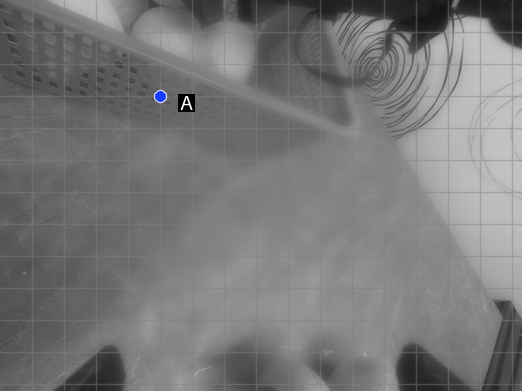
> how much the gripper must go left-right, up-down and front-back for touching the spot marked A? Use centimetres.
8.4 cm to the left, 4.5 cm up and 19.5 cm forward
